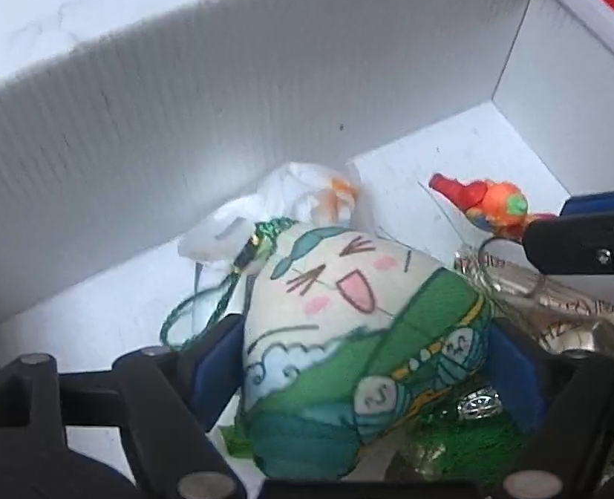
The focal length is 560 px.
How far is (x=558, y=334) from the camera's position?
175 mm

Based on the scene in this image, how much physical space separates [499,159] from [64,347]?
0.217m

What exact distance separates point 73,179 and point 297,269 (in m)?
0.087

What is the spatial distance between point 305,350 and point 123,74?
96mm

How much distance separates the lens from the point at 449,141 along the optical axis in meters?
0.261

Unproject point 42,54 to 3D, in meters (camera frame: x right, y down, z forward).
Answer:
(-0.161, -0.111, 0.290)

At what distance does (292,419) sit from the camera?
128 mm

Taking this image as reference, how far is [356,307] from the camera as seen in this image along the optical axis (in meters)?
0.137

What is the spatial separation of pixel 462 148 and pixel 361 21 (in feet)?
0.327

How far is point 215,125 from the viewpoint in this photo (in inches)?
7.58

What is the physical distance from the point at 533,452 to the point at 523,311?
128 millimetres

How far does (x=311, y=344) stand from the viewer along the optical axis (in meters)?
0.133

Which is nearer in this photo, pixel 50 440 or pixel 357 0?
pixel 50 440

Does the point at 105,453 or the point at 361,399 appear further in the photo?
the point at 105,453

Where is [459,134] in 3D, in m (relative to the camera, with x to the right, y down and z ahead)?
(0.076, -0.057, 0.263)

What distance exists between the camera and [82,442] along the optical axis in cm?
19.1

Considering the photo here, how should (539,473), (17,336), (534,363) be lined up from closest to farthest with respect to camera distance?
(539,473) → (534,363) → (17,336)

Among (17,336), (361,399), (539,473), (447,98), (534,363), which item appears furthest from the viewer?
(447,98)

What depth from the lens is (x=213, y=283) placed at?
22.5cm

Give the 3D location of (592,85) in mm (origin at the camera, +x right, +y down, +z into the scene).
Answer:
(119, -68, 202)

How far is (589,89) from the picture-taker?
0.206 metres

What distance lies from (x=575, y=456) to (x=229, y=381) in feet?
0.278

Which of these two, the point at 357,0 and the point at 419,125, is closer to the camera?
the point at 357,0
